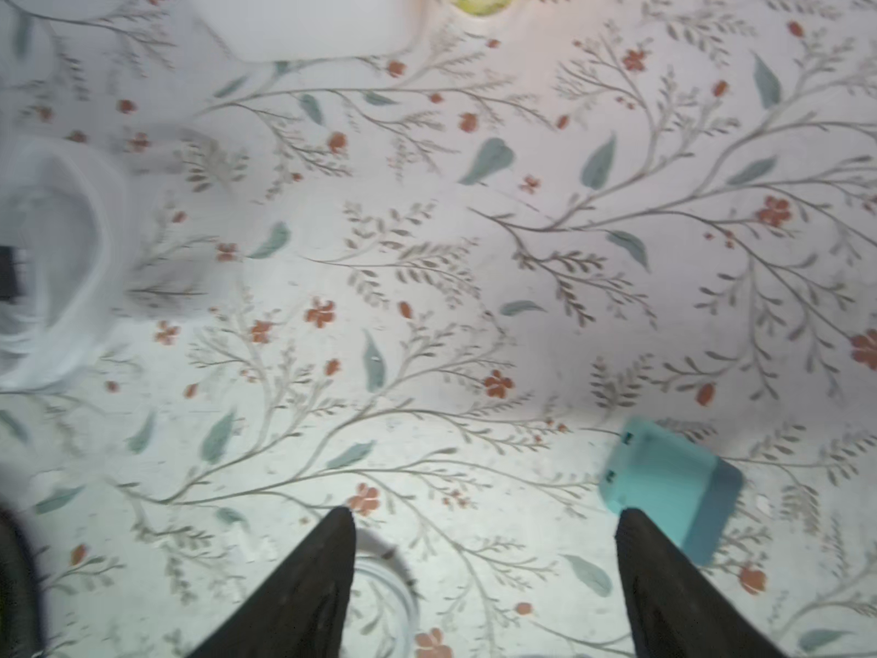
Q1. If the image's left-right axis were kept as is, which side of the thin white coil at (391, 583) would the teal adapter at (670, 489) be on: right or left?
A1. right

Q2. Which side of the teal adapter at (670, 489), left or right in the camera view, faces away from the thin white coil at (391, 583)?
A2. right

